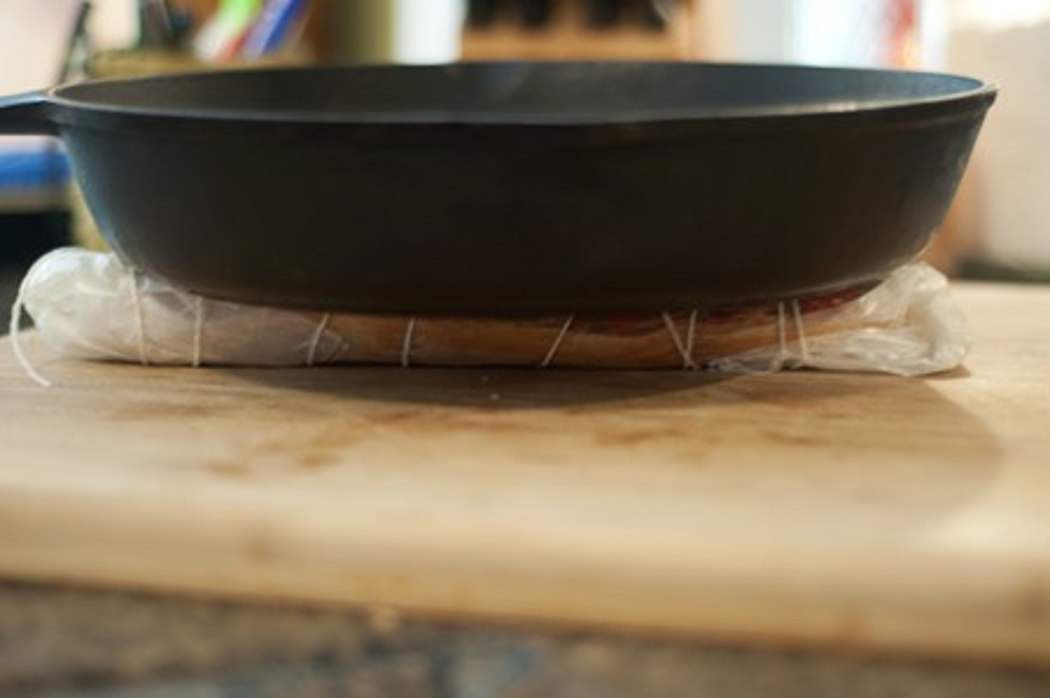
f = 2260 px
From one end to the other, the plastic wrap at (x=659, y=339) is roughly 31 centimeters.
